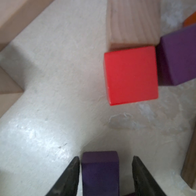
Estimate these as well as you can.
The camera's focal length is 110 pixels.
How wide is the red cube at [130, 75] from the gripper's point of view?
About 31 millimeters.
What distance is the red cube at [130, 75] from the camera at?
About 68 millimeters.
